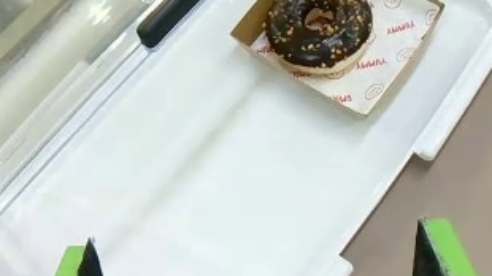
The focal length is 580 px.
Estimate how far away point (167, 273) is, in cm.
42.9
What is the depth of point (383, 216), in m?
0.43
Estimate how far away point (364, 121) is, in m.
0.47
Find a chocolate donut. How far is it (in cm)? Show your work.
Location: (318, 23)
Endpoints: (271, 4), (364, 45)
Size in pixels = sqrt((364 - 271)^2 + (45 - 4)^2) = 102 px
Actual size: about 9.0 cm
Depth = focal length * actual size / size in pixels = 580 * 9.0 / 102 = 51.2 cm
